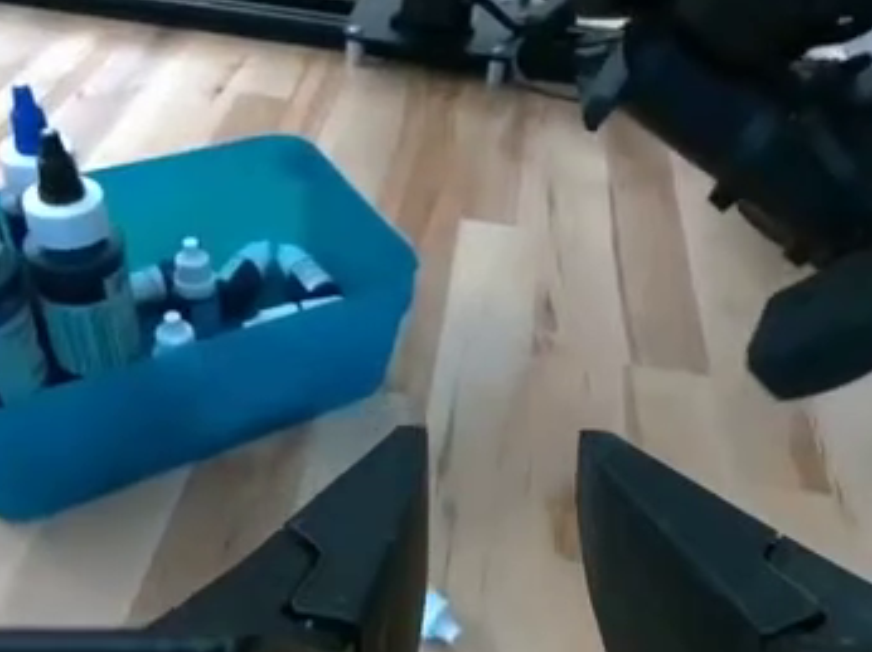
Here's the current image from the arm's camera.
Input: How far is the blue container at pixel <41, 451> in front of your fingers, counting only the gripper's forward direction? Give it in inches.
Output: 5.8 inches
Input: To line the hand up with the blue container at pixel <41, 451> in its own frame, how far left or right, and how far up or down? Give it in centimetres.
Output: 14.6 centimetres left, 7.8 centimetres down
